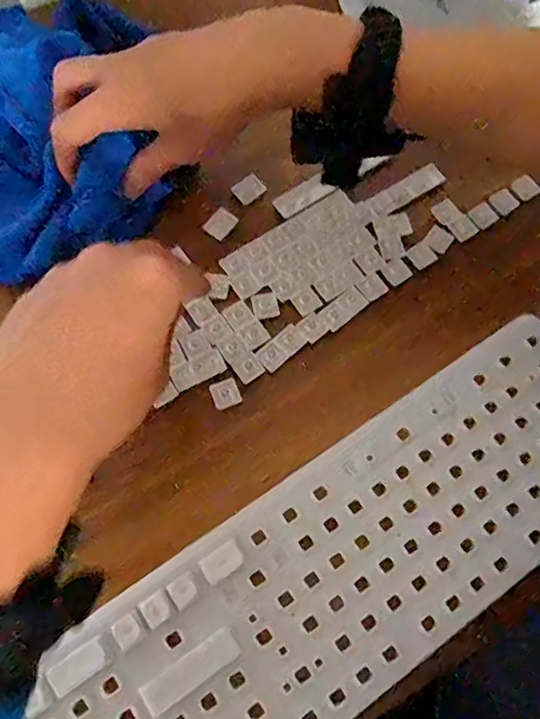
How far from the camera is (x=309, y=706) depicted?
12.45 inches

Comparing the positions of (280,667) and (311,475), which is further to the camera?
(311,475)

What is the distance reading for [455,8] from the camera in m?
0.440

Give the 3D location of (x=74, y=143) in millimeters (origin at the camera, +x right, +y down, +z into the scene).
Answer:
(-128, -141, 371)

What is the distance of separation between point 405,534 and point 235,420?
12.9 centimetres

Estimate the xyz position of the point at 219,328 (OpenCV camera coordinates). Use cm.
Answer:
(-3.5, -2.2, 39.4)

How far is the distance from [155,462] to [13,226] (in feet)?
0.607

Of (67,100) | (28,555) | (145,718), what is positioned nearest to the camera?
(28,555)

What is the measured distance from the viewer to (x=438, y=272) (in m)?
0.417

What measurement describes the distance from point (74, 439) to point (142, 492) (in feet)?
0.521

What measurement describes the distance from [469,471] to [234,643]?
7.00 inches

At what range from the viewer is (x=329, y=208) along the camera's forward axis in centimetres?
42.7

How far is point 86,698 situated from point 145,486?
0.399 ft

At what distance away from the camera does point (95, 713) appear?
0.316m

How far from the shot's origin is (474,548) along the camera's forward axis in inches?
13.61

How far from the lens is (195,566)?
339 millimetres

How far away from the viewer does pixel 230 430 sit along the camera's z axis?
0.380 metres

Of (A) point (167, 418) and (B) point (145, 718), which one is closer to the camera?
(B) point (145, 718)

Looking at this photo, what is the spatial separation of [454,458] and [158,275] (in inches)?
8.88

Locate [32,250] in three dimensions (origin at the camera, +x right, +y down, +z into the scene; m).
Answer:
(-0.162, -0.075, 0.386)

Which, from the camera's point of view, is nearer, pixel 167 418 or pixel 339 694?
pixel 339 694

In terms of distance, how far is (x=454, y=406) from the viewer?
37.6cm

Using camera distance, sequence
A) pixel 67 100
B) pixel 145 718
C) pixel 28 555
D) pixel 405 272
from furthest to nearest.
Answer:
pixel 405 272 → pixel 67 100 → pixel 145 718 → pixel 28 555
